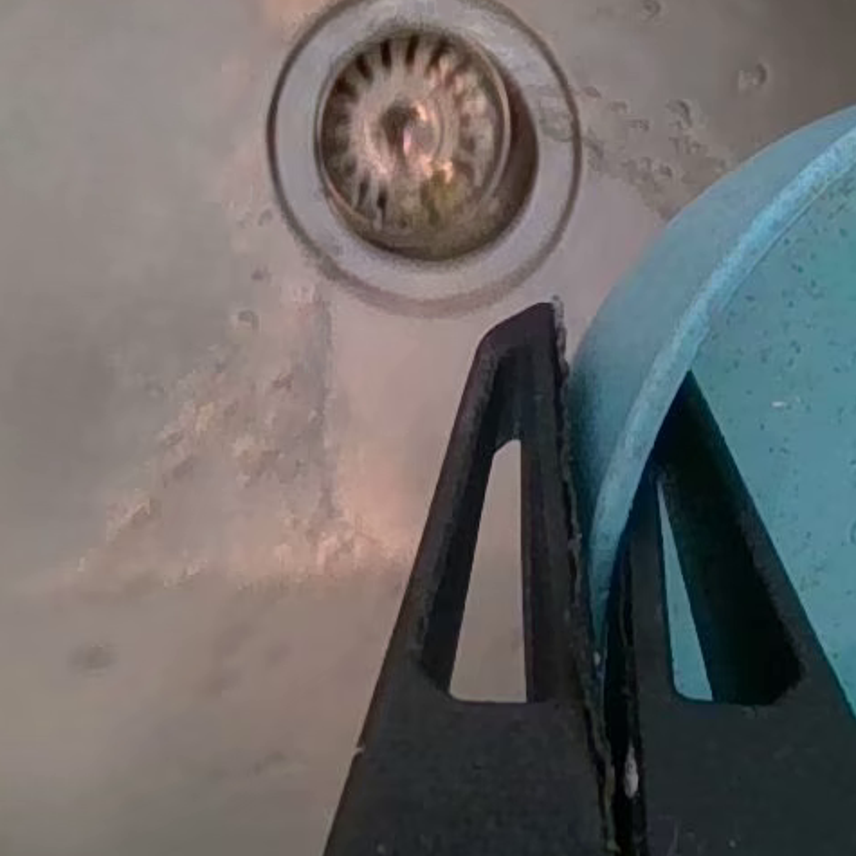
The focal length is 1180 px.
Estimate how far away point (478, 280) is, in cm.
43.1
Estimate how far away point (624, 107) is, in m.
0.445
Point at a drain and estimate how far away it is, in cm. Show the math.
Pixel: (424, 150)
Opposite edges: (271, 145), (577, 145)
Span in the image = 577 - 271 = 306 px
Physical span ≈ 11.4 cm
Distance = focal length × physical span / span in the image = 1180 × 11.4 / 306 = 44.0 cm
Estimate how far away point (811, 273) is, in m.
0.160
